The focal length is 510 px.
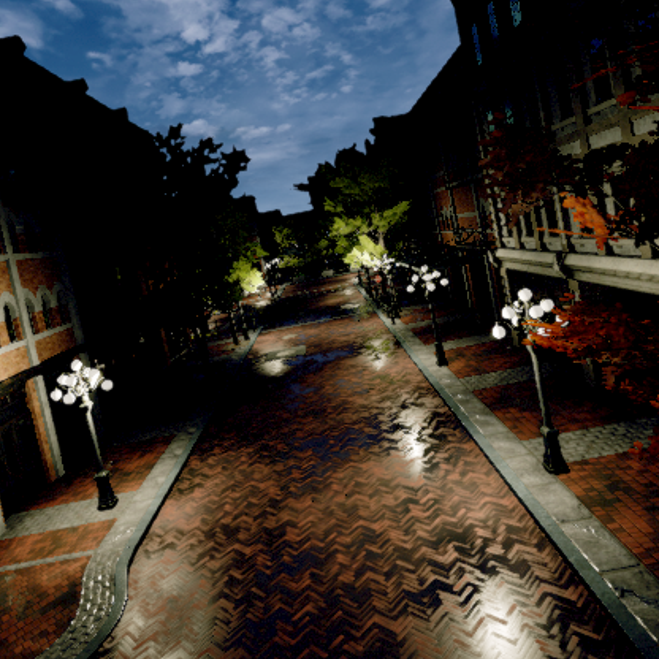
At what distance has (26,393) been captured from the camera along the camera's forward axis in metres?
14.7

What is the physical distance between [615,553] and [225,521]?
733cm

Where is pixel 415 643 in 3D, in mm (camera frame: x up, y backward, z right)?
(-4187, -7555, 1147)

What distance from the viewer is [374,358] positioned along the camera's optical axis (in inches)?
869

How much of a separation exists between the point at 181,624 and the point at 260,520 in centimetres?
282

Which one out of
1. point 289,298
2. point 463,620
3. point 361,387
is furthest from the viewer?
point 289,298

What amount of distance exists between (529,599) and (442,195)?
24.0m

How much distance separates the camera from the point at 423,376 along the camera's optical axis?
18.5 metres

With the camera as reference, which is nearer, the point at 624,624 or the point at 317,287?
the point at 624,624

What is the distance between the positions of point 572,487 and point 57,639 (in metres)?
9.34

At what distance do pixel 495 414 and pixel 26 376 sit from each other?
13.1 meters

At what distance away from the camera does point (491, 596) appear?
26.6 ft

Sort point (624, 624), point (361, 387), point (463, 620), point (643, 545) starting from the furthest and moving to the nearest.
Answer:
point (361, 387)
point (643, 545)
point (463, 620)
point (624, 624)

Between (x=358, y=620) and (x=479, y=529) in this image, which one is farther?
(x=479, y=529)

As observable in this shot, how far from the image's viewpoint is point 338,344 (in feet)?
85.5

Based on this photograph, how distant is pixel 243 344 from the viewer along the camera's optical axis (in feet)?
99.1

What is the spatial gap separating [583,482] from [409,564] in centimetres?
379

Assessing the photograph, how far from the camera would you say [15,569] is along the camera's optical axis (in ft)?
36.3

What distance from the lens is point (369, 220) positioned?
27.5 metres

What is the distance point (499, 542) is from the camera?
923 cm

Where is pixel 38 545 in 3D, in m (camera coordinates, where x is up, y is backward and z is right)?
(-4.74, -11.81, -6.51)

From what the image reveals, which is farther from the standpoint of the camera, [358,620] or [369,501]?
[369,501]

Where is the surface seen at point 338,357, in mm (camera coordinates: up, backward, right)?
(-1141, -23541, 356)
